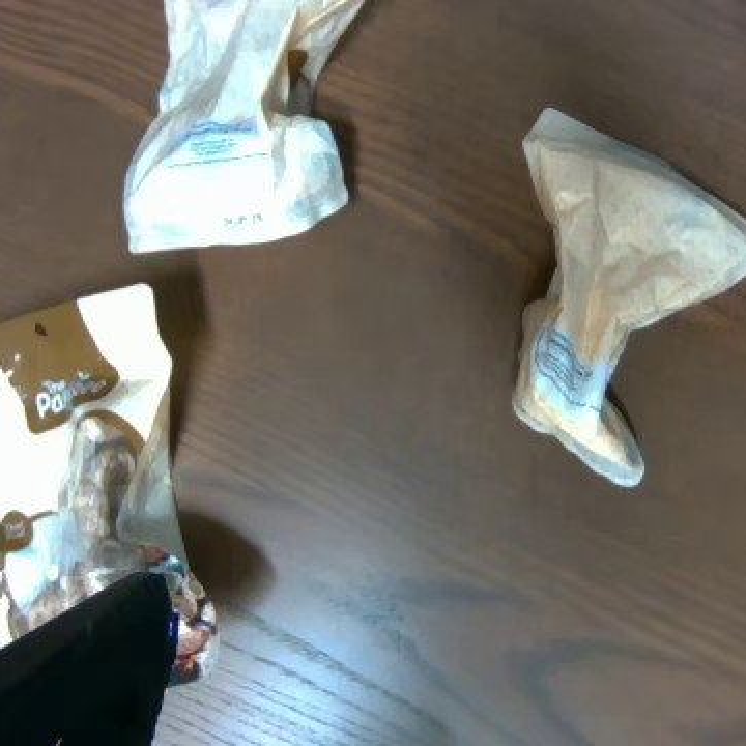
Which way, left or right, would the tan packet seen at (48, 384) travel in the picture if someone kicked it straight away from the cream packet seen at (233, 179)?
left

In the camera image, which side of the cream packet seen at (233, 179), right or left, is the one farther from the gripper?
left

